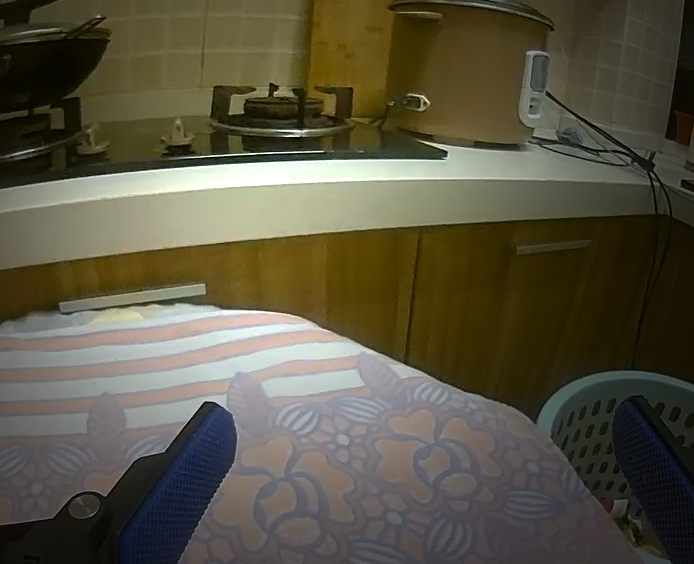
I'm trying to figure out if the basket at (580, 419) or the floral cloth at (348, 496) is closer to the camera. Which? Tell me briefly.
Should be the floral cloth.
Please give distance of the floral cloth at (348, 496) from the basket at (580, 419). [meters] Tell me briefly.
They're about 0.308 metres apart.
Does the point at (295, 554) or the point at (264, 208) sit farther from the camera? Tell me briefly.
The more distant is the point at (264, 208).
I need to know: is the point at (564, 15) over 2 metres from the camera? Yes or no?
No.
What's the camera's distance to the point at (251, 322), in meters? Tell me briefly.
Depth: 0.381 metres.
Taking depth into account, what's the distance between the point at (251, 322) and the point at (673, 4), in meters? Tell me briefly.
Approximately 1.379 metres.
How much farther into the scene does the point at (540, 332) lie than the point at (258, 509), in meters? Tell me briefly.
Close to 0.416 metres.
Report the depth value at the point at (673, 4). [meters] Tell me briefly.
About 0.922 metres.
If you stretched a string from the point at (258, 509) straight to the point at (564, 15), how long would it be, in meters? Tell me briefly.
It comes to 1.346 metres.
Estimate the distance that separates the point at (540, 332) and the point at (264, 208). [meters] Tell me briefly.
It comes to 0.451 metres.
